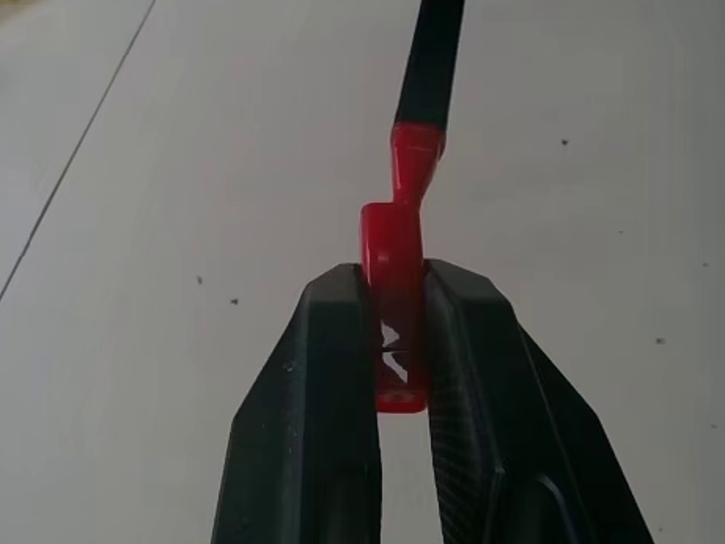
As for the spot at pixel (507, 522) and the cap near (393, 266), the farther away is the cap near (393, 266).
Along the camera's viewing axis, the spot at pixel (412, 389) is 3.7 in out.
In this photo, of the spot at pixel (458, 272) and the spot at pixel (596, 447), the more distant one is the spot at pixel (458, 272).
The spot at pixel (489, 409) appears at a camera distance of 2.6 in.
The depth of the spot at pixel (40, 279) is 9.6 in.
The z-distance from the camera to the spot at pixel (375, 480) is 2.4 in.
